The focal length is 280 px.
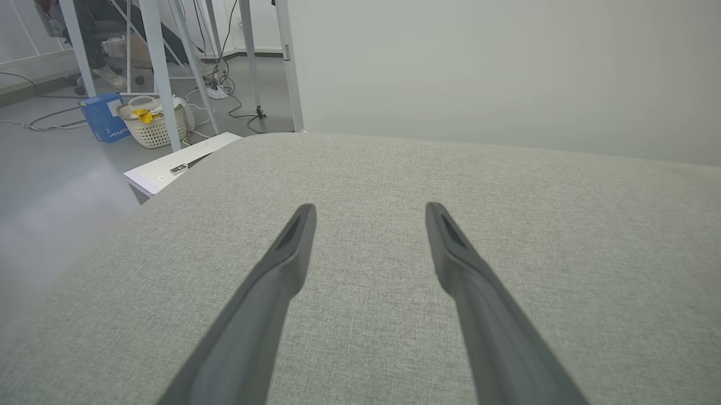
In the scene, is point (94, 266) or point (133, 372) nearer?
point (133, 372)

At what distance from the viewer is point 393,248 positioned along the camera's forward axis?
22.7 centimetres

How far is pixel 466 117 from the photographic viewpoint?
1.914 feet

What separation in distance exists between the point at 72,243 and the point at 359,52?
90.1 centimetres

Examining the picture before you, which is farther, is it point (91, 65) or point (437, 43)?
point (91, 65)

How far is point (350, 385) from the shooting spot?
0.502ft

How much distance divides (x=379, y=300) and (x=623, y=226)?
235mm

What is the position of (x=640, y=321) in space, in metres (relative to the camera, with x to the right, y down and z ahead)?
(0.186, 0.086, 0.172)

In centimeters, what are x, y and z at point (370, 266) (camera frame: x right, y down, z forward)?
(0.8, 5.7, 21.3)

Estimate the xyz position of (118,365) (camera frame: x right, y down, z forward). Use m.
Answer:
(-0.151, 0.108, 0.162)

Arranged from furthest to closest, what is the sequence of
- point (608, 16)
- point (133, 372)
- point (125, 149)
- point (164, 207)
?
point (125, 149)
point (608, 16)
point (164, 207)
point (133, 372)

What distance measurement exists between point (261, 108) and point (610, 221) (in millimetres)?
1525

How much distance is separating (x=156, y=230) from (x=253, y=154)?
15.9 centimetres

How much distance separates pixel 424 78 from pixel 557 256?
17.66 inches

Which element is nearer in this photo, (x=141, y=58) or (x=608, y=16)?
(x=608, y=16)

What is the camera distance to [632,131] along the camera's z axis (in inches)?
20.12

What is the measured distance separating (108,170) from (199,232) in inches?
43.08

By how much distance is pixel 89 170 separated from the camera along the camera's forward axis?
1.003 metres

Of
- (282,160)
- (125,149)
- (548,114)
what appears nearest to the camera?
(282,160)

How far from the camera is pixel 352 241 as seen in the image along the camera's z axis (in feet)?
0.768

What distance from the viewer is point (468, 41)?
1.646ft

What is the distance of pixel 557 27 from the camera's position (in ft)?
1.488

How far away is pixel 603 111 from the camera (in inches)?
19.94
